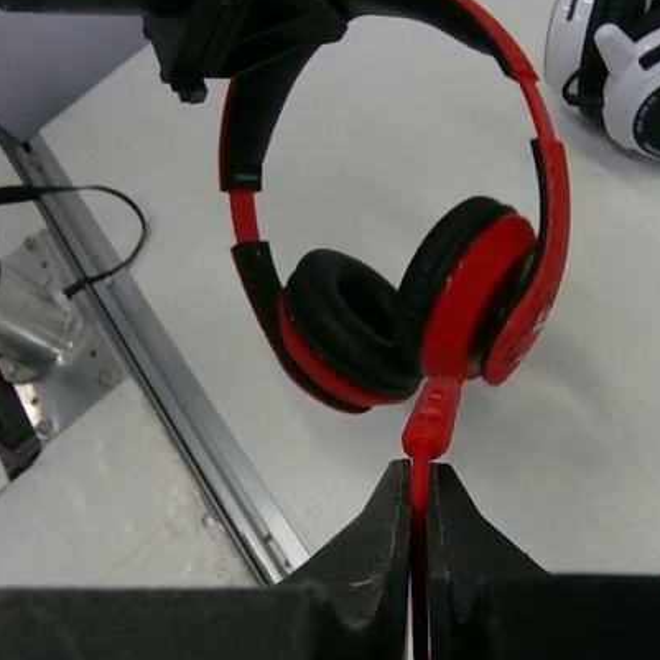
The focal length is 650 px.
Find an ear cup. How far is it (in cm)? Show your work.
Position in the image: (464, 265)
Edge pixels: (417, 365), (499, 202)
Apparent size = sqrt((499 - 417)^2 + (365 - 202)^2) = 182 px
Physical size ≈ 7.8 cm
Distance from the camera = focal length * physical size / apparent size = 650 * 7.8 / 182 = 27.9 cm
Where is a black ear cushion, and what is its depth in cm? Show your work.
Position in the image: (464, 224)
Edge pixels: (397, 345), (485, 197)
Apparent size = sqrt((485 - 397)^2 + (345 - 197)^2) = 172 px
Physical size ≈ 7.4 cm
Distance from the camera = focal length * physical size / apparent size = 650 * 7.4 / 172 = 28.0 cm
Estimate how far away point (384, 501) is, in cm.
11.2
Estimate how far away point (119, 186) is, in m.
0.599
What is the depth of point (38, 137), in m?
0.658
